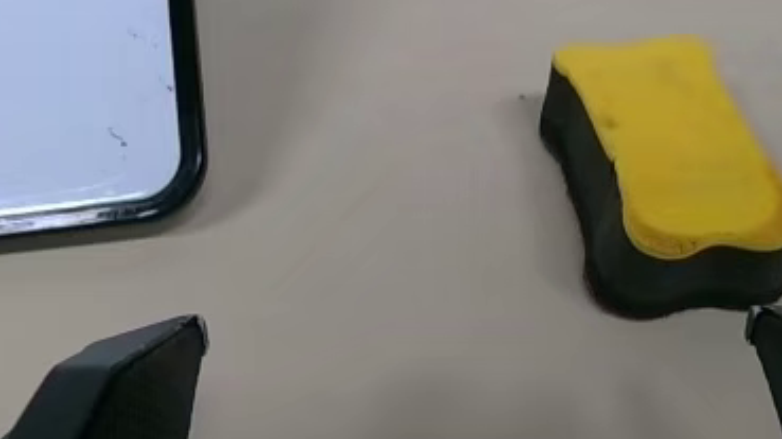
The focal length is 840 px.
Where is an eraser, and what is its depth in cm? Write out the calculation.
Position in the image: (668, 172)
Edges: (573, 205), (761, 145)
Apparent size = √((761 − 573)² + (205 − 145)²) = 197 px
Physical size ≈ 3.8 cm
Distance from the camera = focal length × physical size / apparent size = 840 × 3.8 / 197 = 16.2 cm
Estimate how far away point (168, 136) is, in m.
0.17
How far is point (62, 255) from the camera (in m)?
0.18
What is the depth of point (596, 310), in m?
0.16
